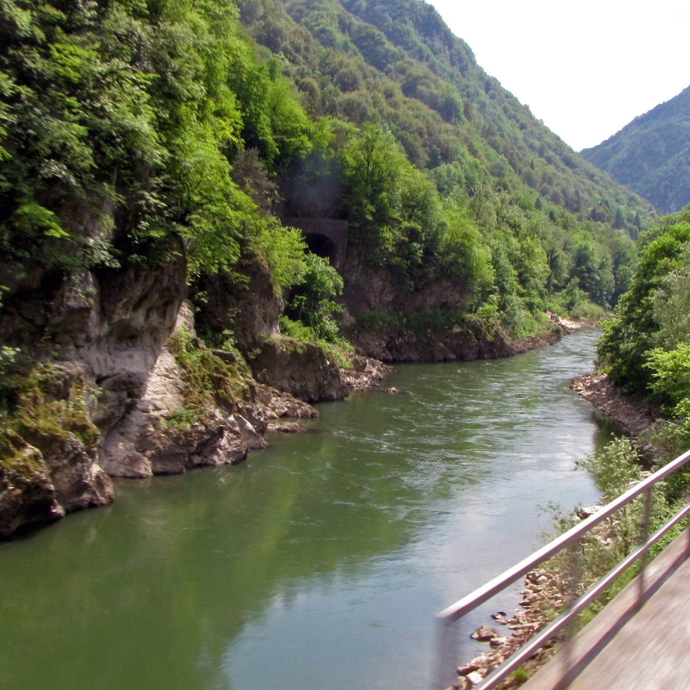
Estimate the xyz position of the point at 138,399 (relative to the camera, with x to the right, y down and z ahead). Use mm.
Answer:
(-6479, 1694, 24654)

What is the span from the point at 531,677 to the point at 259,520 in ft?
55.0

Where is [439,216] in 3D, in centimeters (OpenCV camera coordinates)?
(805, -1095, 6647)

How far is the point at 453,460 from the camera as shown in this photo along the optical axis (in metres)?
27.7

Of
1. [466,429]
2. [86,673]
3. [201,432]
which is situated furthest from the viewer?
[466,429]

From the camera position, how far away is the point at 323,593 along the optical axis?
658 inches

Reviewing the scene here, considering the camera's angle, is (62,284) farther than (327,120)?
No

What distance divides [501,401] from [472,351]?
72.0ft

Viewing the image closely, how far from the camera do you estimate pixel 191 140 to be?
26259 mm

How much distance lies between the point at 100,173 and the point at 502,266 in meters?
57.9

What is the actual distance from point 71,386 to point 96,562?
17.9ft

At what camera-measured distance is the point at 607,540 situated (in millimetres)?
12741

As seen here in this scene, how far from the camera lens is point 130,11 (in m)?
24.4

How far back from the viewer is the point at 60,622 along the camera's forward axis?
49.3ft

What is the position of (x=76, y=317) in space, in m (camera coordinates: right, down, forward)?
(-7.46, -0.78, 21.79)

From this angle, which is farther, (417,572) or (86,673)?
(417,572)

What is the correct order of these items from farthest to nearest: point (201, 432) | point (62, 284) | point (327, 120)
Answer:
1. point (327, 120)
2. point (201, 432)
3. point (62, 284)

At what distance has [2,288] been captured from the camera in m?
18.6

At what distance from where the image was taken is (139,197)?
2398cm

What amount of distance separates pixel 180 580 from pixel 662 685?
13.9 meters

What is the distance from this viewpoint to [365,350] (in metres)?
56.9

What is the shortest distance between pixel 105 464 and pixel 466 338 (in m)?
42.5

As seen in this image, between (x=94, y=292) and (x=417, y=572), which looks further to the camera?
(x=94, y=292)
